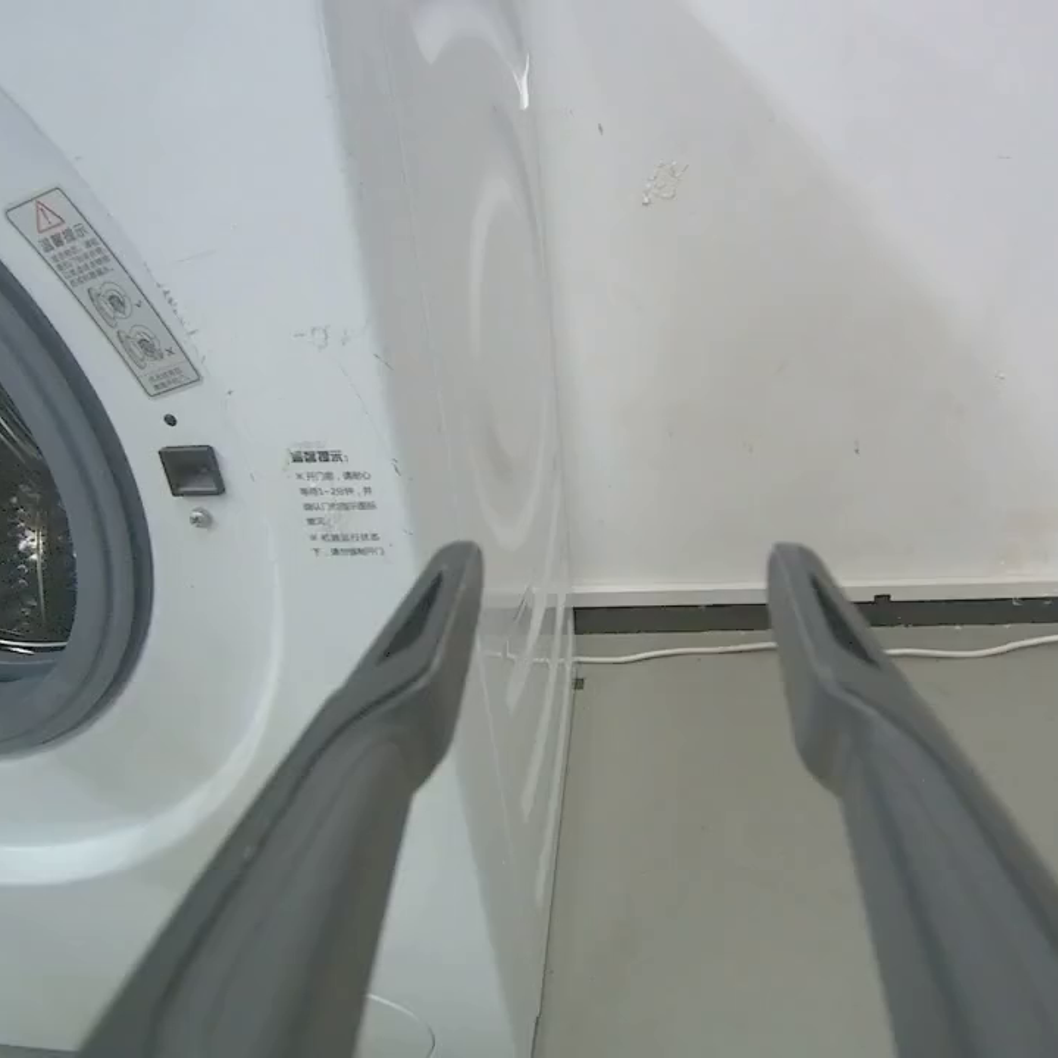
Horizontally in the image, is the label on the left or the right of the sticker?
Right

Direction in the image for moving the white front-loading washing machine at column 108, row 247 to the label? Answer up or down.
Down

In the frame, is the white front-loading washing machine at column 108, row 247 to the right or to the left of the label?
Left

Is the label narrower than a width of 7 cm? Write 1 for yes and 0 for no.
1

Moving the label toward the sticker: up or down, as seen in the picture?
Up

